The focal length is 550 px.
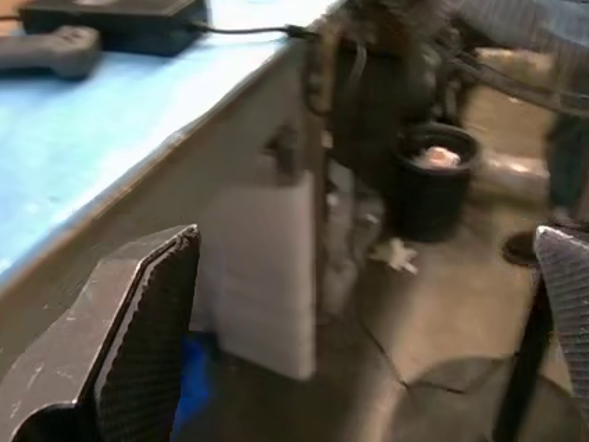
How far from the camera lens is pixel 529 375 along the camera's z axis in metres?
0.768

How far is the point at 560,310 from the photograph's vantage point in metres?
0.098

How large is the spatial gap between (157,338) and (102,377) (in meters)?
0.016

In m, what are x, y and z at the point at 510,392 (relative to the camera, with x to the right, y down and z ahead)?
(0.317, 0.253, 0.807)

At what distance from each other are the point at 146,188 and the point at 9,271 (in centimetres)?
12.6

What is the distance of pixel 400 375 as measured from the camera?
3.769 feet

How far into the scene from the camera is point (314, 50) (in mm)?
742

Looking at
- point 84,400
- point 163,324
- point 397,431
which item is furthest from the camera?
point 397,431

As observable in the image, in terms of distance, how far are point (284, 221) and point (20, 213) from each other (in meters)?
0.555

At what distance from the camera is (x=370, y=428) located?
3.412 feet

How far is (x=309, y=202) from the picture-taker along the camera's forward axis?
36.21 inches

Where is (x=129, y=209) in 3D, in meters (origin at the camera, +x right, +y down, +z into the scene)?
(-0.125, -0.009, 0.422)

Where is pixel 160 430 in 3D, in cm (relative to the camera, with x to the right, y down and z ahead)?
(-1.9, 3.0, 8.0)

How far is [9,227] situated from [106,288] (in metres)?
0.338

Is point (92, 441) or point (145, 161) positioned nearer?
point (92, 441)

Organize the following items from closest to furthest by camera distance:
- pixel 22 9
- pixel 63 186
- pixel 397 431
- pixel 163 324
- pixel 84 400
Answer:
pixel 84 400 → pixel 163 324 → pixel 63 186 → pixel 22 9 → pixel 397 431

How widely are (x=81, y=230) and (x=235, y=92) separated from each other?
0.228m

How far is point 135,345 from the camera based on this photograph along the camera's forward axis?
0.238 feet

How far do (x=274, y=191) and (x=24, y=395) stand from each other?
82.0 centimetres

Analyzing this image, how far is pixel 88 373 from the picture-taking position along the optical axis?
2.51 inches

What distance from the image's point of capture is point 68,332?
2.74 inches

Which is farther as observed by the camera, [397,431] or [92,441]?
[397,431]

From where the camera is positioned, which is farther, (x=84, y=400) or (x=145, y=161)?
(x=145, y=161)
